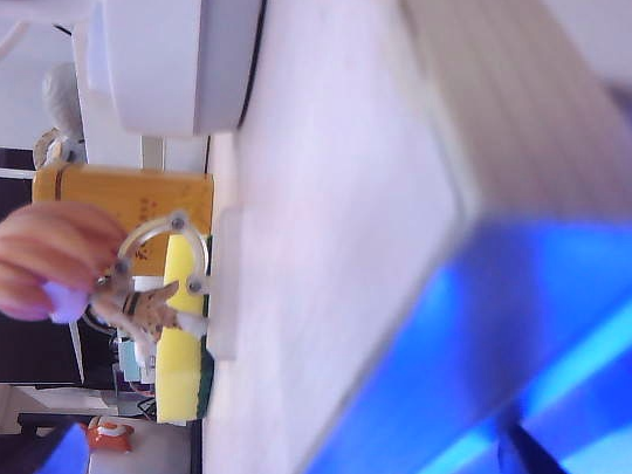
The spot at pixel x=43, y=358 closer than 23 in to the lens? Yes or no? No.
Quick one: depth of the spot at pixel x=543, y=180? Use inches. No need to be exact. 2
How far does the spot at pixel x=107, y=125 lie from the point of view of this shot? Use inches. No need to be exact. 21
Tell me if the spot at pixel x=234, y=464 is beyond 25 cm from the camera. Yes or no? No.
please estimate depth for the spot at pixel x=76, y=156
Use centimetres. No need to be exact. 59
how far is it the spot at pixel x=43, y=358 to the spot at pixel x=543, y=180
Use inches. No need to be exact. 40
